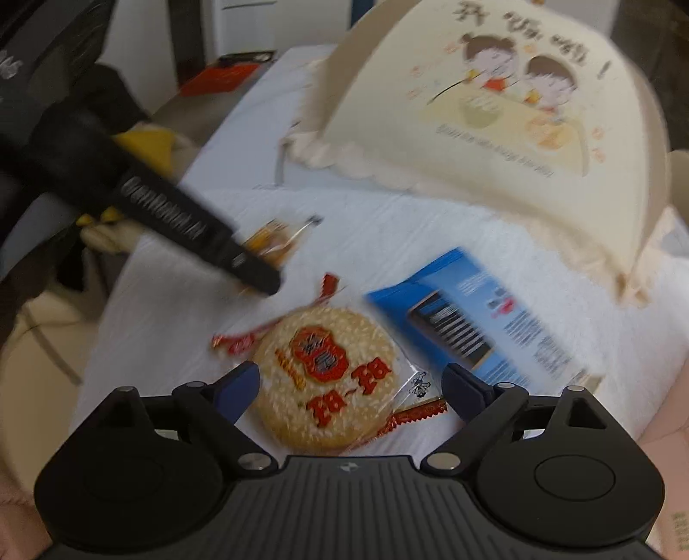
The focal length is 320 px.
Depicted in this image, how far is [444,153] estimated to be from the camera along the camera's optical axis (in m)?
0.280

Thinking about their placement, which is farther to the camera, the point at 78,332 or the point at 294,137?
the point at 78,332

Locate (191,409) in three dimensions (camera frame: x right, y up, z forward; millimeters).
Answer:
(-42, -31, 74)

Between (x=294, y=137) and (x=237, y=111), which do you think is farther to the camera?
(x=237, y=111)

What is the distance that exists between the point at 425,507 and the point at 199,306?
7.42 inches

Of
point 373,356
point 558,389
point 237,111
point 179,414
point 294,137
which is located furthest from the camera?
point 237,111

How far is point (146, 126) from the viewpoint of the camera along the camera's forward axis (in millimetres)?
809

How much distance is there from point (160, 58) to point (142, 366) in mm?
2911

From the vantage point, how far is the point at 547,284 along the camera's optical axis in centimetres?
22.9

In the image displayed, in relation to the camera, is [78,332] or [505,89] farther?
[78,332]

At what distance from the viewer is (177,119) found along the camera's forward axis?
1965 mm

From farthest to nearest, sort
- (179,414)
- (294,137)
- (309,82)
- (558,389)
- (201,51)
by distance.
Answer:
1. (201,51)
2. (309,82)
3. (294,137)
4. (558,389)
5. (179,414)

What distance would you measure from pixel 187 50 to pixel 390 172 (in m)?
3.241

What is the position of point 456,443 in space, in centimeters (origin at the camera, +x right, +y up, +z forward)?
(2.4, -3.3, 6.3)

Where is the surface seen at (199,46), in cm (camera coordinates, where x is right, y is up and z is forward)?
(-152.5, 249.9, 225.6)

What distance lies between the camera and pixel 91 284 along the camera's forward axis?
31.56 inches

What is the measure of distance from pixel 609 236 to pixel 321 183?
0.291 meters

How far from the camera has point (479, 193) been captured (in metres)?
0.280

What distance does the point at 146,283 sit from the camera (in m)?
0.200

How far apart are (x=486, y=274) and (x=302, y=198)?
160mm

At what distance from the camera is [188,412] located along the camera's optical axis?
0.072 metres

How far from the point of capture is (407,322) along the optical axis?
7.19 inches
